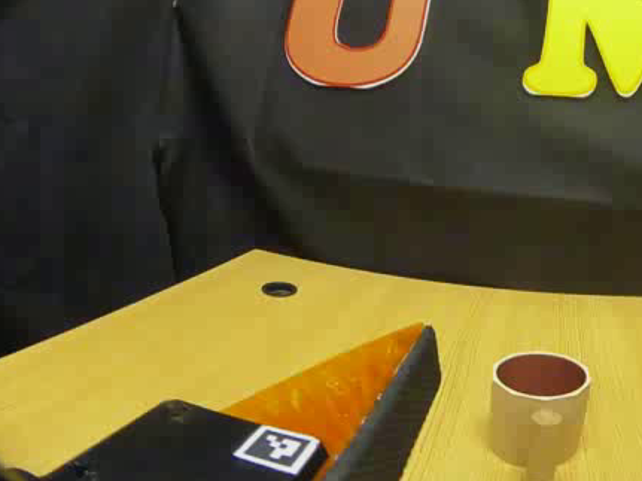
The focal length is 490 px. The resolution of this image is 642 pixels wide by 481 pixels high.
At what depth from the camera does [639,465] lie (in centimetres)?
28.3

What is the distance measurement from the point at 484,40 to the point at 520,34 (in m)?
0.06

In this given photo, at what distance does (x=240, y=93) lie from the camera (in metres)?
0.81

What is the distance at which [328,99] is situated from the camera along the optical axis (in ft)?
2.49

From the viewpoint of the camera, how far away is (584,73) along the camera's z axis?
1.815 ft

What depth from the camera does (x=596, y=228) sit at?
0.61 meters

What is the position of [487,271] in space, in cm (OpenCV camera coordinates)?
(25.4, 5.8, 71.0)

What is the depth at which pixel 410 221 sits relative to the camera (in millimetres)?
743

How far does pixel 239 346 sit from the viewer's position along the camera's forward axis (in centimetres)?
53.5

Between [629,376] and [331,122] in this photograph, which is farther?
[331,122]

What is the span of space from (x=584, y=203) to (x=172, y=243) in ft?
2.52

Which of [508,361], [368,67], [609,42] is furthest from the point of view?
[368,67]

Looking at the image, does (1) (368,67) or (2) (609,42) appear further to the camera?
(1) (368,67)

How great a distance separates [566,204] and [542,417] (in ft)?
1.46

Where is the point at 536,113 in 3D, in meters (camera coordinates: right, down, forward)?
(0.304, -0.206, 0.606)

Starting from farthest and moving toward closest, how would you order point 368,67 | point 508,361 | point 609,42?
point 368,67 → point 609,42 → point 508,361

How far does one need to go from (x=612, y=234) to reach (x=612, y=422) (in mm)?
375

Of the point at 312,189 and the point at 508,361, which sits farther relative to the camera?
the point at 312,189

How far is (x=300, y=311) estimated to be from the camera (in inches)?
24.75

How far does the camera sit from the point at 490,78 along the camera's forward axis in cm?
63.1

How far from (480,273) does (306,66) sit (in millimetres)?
478

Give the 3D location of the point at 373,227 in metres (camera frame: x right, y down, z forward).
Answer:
(0.085, -0.025, 0.776)

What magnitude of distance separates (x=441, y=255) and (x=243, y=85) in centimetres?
47.1
